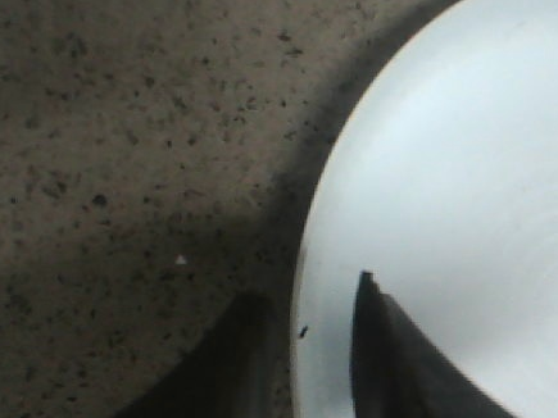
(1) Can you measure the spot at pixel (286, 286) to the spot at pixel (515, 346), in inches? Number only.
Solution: 2.6
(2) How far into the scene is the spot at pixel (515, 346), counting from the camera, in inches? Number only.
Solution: 6.5
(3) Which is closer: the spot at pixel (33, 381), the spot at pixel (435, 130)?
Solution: spot at pixel (33, 381)
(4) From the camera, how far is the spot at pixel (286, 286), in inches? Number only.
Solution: 5.9
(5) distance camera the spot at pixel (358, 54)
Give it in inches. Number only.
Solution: 6.2
